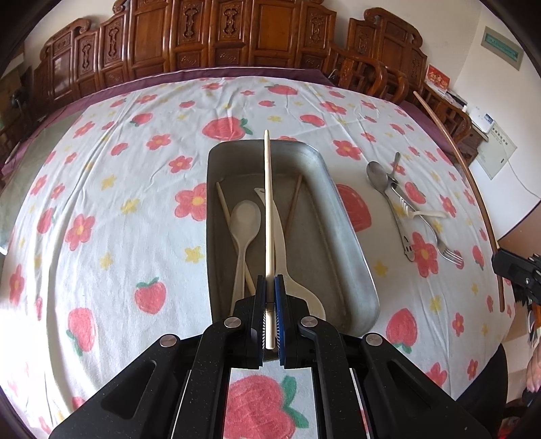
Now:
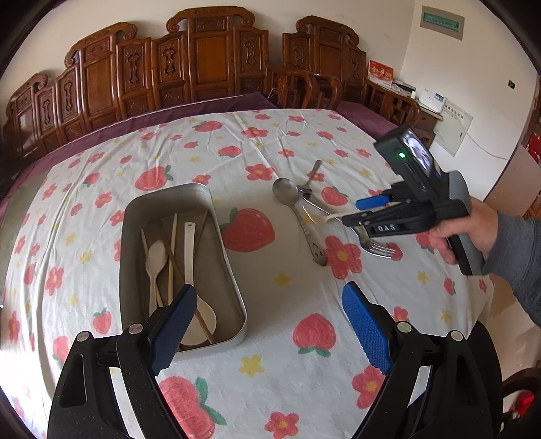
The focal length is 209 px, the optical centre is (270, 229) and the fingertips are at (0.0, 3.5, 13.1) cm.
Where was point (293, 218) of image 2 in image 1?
[385, 205]
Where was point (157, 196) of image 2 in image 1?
[248, 146]
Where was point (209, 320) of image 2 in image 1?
[314, 309]
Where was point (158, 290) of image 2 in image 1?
[246, 264]
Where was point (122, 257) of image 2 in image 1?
[210, 214]
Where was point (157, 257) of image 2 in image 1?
[248, 221]
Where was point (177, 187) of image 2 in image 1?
[275, 141]
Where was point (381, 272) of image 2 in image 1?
[449, 277]
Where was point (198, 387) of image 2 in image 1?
[284, 387]
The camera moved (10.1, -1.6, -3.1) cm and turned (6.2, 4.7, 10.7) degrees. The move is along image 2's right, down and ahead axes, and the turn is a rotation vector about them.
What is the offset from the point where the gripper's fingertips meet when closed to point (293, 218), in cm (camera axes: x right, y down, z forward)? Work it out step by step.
Same point in image 1: (385, 205)
Lens distortion: too large to triangulate
Estimated depth ≈ 31.4 cm
Right of the camera ≈ 3.5 cm
Down from the camera ≈ -1.8 cm
Offset = (right, down, depth) − fingertips = (3.5, -1.8, 31.4) − (0.0, 3.5, 13.1) = (3.5, -5.3, 18.3) cm
Would closing now pinch that exact spot? no
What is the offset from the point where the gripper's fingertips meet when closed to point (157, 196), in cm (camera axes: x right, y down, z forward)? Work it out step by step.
Same point in image 1: (248, 146)
Lens distortion: too large to triangulate
Estimated depth ≈ 25.5 cm
Right of the camera ≈ -15.6 cm
Down from the camera ≈ -4.6 cm
Offset = (right, down, depth) − fingertips = (-15.6, -4.6, 25.5) − (0.0, 3.5, 13.1) = (-15.6, -8.1, 12.4) cm
Would closing now pinch that exact spot? no
